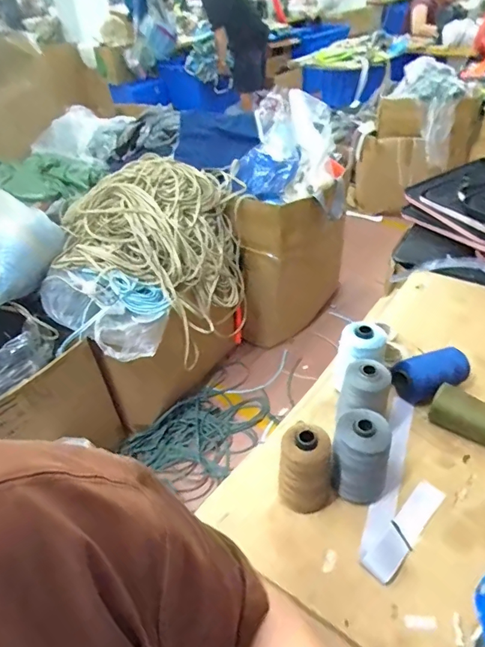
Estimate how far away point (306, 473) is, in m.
0.52
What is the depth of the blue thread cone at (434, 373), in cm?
68.9
